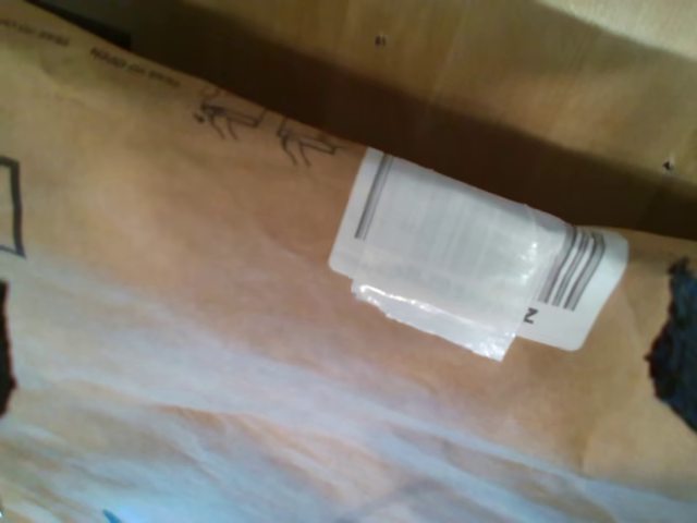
Q: closest to cam between the point at (x=219, y=171) and the point at (x=481, y=180)?
(A) the point at (x=481, y=180)
(B) the point at (x=219, y=171)
A: (B) the point at (x=219, y=171)
Q: Estimate how far from the lens the point at (x=243, y=345) is.
(A) 23.6 cm
(B) 14.1 cm
(C) 8.4 cm
(D) 39.4 cm
A: (A) 23.6 cm
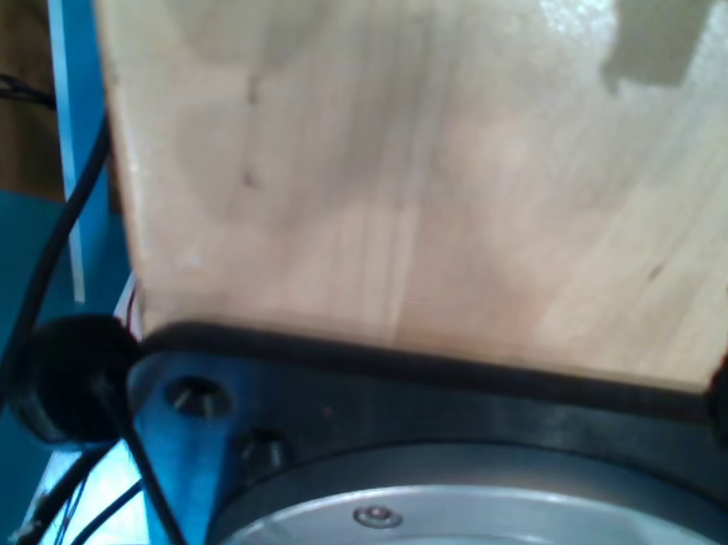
Q: closest to cam between the point at (x=12, y=173) and the point at (x=370, y=133)?
(A) the point at (x=12, y=173)
(B) the point at (x=370, y=133)
A: (B) the point at (x=370, y=133)
Q: Estimate how far from the lens the point at (x=435, y=10) is.
(A) 9.3 cm
(B) 5.0 cm
A: (A) 9.3 cm
